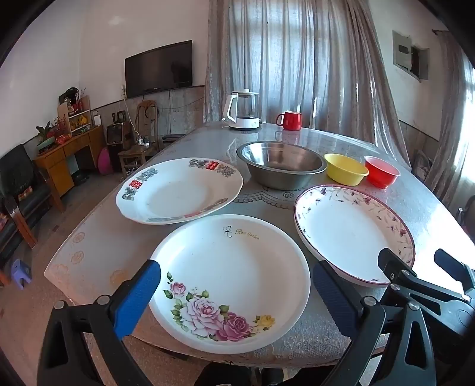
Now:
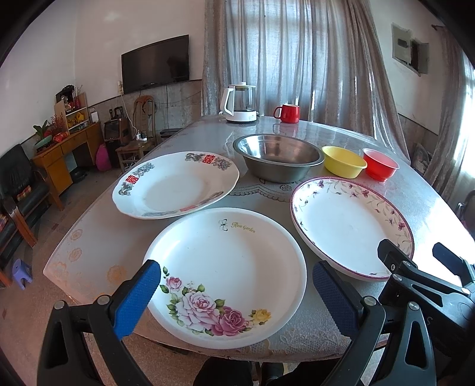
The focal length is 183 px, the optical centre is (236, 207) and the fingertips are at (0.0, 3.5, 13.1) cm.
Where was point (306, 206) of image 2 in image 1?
[309, 214]
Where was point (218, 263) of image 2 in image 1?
[222, 269]
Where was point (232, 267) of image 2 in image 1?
[237, 273]
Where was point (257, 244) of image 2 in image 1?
[261, 251]
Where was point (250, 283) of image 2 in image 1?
[254, 289]
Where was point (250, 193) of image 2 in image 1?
[254, 200]
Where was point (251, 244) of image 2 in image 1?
[255, 250]
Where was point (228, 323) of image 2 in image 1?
[232, 328]
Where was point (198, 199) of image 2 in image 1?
[203, 205]
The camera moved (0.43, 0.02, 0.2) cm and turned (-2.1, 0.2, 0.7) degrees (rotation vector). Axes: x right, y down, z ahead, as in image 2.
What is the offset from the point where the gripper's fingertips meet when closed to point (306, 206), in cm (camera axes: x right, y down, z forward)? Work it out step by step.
In image 1: (309, 214)
Lens distortion: small
With the camera's turn undone = (309, 214) rotated by (2.1, -0.2, -0.7) degrees = (308, 206)
Shift in x = 308 - 306 = 2 px, too small to triangulate
Depth ≈ 25.2 cm
Right of the camera ≈ 10.2 cm
Down from the camera ≈ -0.1 cm
From the fingertips = (right, down, depth) - fingertips = (10.2, -0.1, 25.2) - (0.0, 3.5, 13.1) = (10.2, -3.6, 12.1) cm
Between the fingers? no
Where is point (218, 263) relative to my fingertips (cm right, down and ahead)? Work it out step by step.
In image 1: (222, 269)
Lens distortion: small
With the camera's turn undone = (222, 269) rotated by (2.1, -0.2, -0.7) degrees = (222, 262)
Shift in x = 222 - 218 = 4 px, too small to triangulate
Depth ≈ 18.1 cm
Right of the camera ≈ -1.8 cm
Down from the camera ≈ 5.8 cm
From the fingertips = (right, down, depth) - fingertips = (-1.8, 5.8, 18.1) - (0.0, 3.5, 13.1) = (-1.8, 2.3, 5.0) cm
Between the fingers? no
